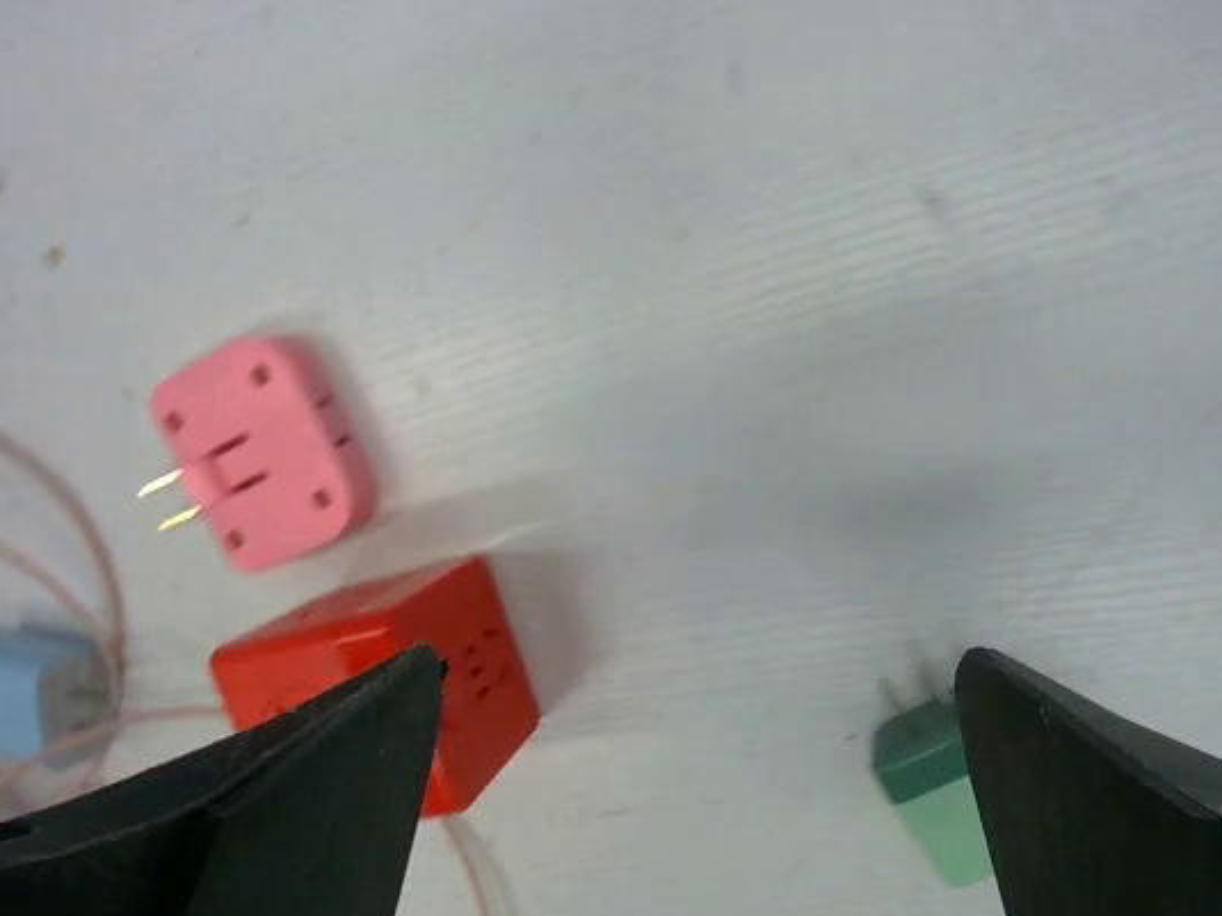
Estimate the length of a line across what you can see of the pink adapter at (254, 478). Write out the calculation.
Real size ≈ 6.4 cm
Opposite edges: (197, 361), (293, 557)
Size in pixels = √((293 − 197)² + (557 − 361)²) = 218 px
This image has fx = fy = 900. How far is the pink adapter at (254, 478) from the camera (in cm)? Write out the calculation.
Depth = focal length × real size / size in pixels = 900 × 6.4 / 218 = 26.4 cm
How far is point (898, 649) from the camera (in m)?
0.259
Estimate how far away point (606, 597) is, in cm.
27.4
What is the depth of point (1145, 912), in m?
0.087
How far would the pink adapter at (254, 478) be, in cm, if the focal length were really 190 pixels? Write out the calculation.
Depth = focal length × real size / size in pixels = 190 × 6.4 / 218 = 5.6 cm
